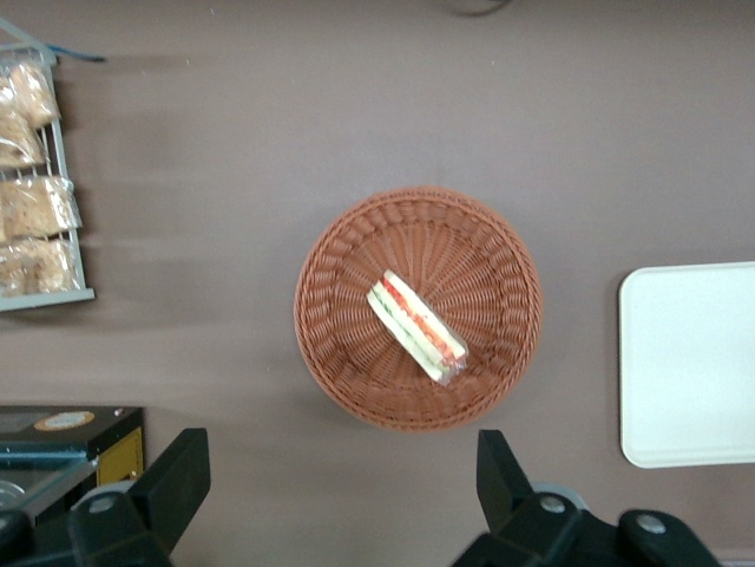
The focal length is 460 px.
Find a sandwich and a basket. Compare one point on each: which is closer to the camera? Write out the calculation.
Sandwich: at (417, 326), depth ≈ 50.8 cm
Basket: at (342, 247), depth ≈ 56.4 cm
Comparison: 50.8 < 56.4
Answer: sandwich
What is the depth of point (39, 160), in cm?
56.6
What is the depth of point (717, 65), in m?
0.57
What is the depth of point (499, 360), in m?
0.57
